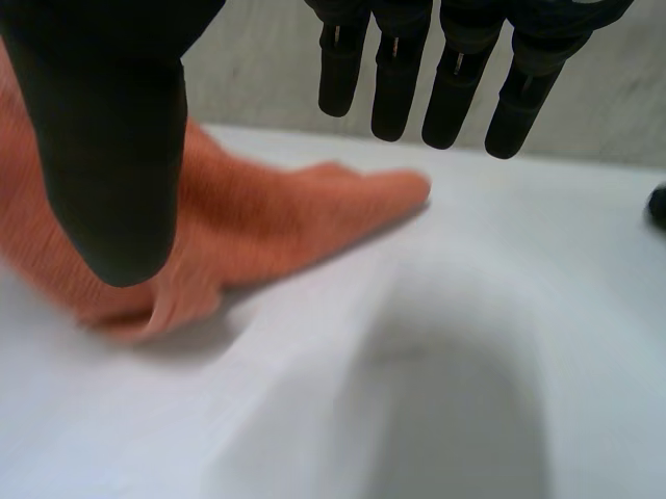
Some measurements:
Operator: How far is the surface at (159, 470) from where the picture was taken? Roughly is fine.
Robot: 17 centimeters
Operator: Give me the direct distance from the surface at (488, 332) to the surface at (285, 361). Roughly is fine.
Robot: 12 centimeters
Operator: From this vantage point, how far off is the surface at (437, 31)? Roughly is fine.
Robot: 59 centimeters
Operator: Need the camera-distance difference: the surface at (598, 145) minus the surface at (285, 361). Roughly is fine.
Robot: 36 centimeters
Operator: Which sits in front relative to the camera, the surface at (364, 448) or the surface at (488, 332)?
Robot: The surface at (364, 448)
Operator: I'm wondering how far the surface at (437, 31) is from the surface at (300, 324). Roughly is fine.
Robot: 53 centimeters
